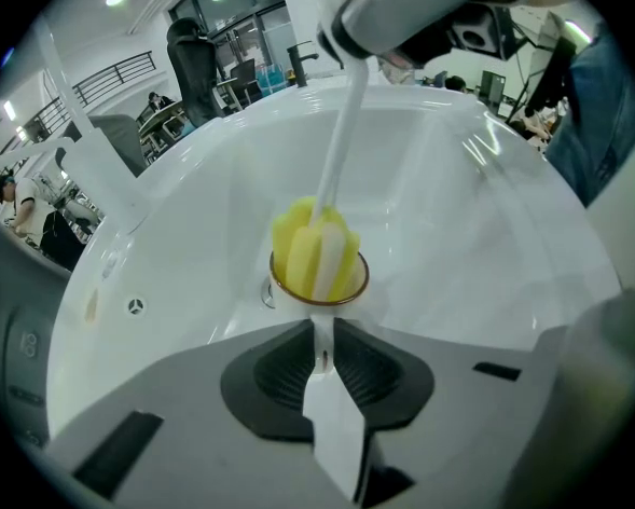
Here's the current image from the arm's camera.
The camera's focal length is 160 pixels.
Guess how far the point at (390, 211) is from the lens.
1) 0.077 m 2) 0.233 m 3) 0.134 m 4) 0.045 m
2) 0.233 m
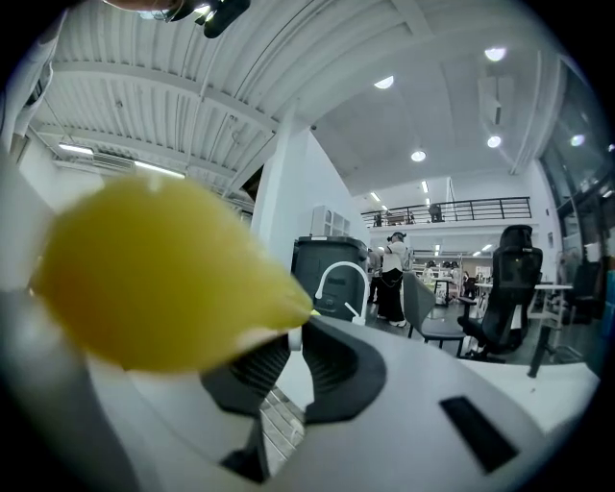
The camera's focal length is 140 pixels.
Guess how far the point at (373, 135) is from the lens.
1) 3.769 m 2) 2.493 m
1) 3.769 m
